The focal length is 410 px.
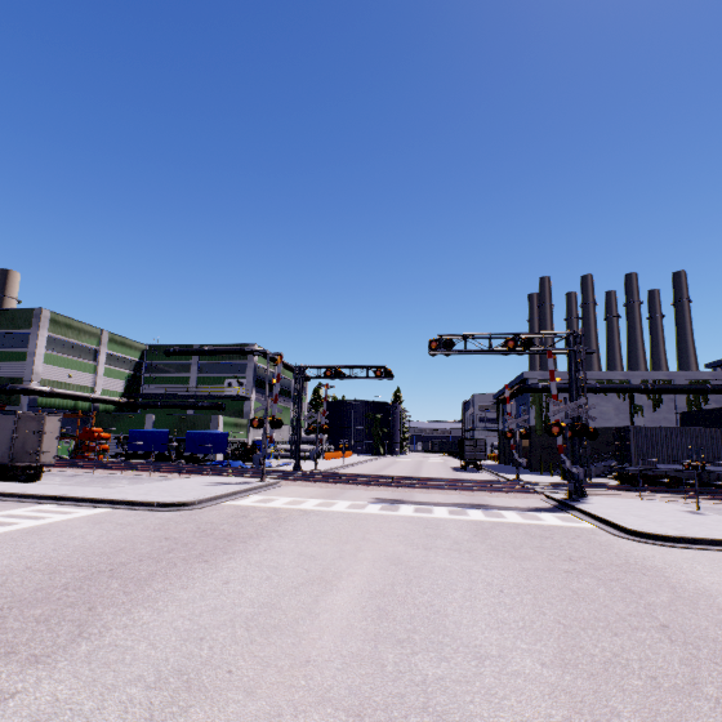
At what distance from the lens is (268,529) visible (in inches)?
487

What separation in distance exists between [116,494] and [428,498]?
14.5 metres

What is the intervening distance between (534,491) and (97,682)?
23.1 m

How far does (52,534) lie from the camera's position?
10.7 meters

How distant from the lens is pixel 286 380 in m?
67.0

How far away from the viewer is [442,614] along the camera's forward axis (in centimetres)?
655

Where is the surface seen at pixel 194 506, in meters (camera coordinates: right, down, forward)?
(-6.54, 5.73, 15.66)

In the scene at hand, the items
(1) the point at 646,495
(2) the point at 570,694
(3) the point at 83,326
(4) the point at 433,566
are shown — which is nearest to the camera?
(2) the point at 570,694

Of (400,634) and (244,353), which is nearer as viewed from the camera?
(400,634)

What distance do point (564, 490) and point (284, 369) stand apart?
157 feet

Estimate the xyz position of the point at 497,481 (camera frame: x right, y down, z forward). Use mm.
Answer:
(9778, 8854, 29648)

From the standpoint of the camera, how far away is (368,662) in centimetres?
499

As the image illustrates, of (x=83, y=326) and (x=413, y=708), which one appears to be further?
(x=83, y=326)

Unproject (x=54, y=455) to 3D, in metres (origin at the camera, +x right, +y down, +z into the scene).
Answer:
(-17.68, 5.56, 23.06)

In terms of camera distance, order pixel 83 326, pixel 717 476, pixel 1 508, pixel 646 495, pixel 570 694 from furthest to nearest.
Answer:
pixel 83 326 > pixel 717 476 > pixel 646 495 > pixel 1 508 > pixel 570 694

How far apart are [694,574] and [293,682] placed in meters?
9.75

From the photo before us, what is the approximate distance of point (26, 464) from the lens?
21.5 meters

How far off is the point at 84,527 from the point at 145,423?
125 feet

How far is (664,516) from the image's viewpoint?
1612 cm

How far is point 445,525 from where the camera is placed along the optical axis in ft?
46.0

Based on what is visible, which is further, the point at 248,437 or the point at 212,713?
the point at 248,437

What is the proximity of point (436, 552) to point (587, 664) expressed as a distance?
542 centimetres

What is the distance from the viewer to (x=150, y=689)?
4.24 m
